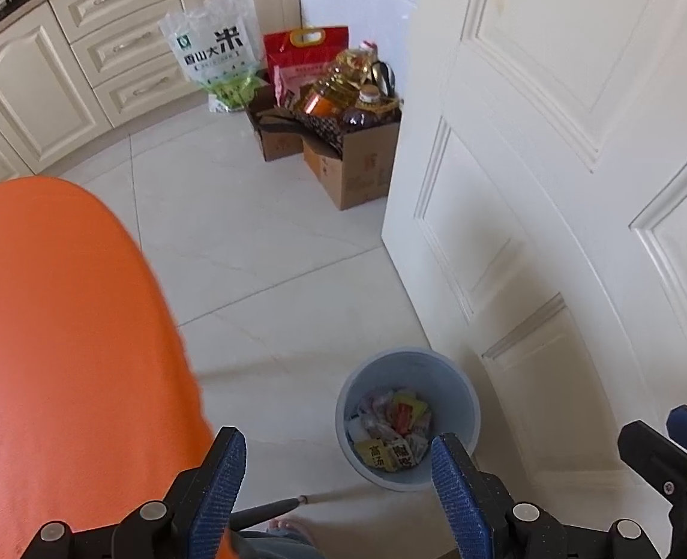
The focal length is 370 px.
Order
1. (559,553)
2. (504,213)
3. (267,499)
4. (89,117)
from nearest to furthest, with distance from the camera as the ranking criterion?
(559,553) < (504,213) < (267,499) < (89,117)

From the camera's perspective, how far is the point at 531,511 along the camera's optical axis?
70mm

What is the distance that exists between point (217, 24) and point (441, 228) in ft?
3.58

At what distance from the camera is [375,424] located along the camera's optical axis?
2.679ft

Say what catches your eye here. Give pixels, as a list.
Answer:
- orange table [34,373]

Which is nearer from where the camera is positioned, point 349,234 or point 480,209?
point 480,209

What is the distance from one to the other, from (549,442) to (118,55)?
1583 millimetres

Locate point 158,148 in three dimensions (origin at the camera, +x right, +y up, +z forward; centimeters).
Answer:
(-75.0, 56.5, 138.4)

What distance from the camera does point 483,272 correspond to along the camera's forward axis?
22.08 inches

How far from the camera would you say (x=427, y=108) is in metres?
0.55

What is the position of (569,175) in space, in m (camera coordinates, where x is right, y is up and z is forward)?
(0.222, 0.110, 0.322)

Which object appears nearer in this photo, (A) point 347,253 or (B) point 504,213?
(B) point 504,213

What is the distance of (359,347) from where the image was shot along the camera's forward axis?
1.03m

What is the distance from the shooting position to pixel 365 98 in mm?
916

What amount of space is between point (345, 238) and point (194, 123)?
31.75 inches

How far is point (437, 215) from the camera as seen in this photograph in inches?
26.27

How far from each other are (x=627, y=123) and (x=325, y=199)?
1.10 m

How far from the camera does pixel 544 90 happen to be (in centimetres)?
30.8
